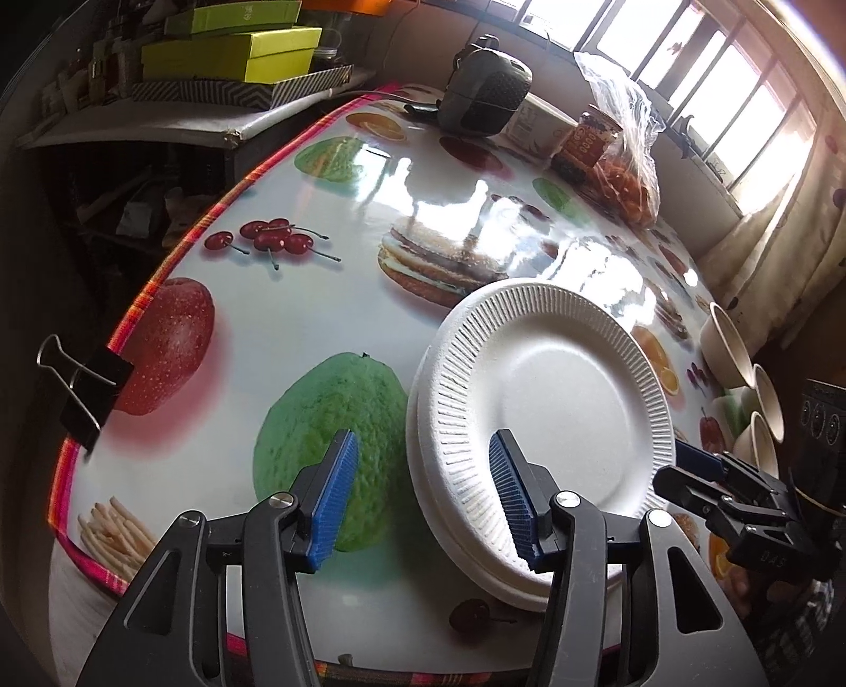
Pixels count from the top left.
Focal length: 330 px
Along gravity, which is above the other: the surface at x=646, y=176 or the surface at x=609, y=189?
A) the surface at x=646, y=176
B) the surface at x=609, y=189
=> A
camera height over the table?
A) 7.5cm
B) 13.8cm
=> B
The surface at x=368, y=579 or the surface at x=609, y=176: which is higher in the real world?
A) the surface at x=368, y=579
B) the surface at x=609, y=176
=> B
